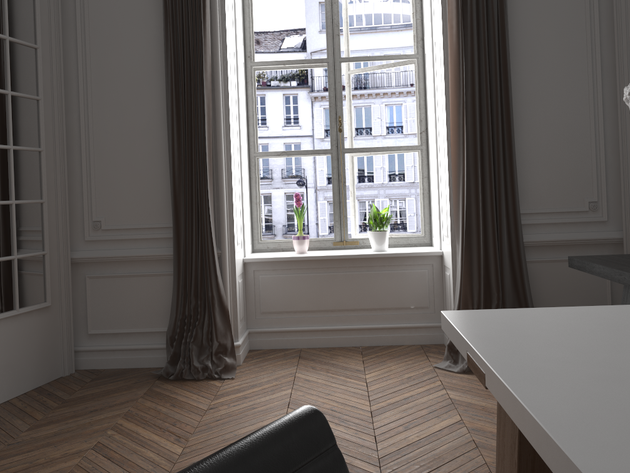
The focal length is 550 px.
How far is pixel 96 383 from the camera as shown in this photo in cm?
361

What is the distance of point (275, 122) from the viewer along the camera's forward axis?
23.7 feet

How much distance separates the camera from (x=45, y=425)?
2.97 metres

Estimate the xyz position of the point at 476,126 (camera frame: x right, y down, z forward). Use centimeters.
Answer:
(105, -71, 355)

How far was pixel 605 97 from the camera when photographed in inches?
144

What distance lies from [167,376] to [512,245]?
94.0 inches

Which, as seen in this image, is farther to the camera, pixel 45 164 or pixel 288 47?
pixel 288 47

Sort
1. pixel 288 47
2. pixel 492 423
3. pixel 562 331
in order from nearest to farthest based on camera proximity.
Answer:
pixel 562 331 → pixel 492 423 → pixel 288 47

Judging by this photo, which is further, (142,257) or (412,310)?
(412,310)

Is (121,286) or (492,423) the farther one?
(121,286)

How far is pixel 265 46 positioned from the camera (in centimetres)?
713

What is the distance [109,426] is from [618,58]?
12.3ft

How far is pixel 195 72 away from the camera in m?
3.66

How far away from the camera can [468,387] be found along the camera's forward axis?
3.26m

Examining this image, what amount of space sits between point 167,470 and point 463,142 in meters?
2.53

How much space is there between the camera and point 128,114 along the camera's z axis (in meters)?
3.79

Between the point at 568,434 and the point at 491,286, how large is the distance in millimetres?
2837

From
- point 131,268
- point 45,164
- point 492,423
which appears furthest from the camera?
point 131,268

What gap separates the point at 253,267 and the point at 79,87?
5.83ft

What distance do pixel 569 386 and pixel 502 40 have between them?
9.76 feet

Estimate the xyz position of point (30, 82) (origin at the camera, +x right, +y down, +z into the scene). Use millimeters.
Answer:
(-1816, -978, 3463)

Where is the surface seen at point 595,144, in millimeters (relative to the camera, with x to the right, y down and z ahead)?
(1887, -616, 3679)

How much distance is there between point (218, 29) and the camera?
3682 millimetres
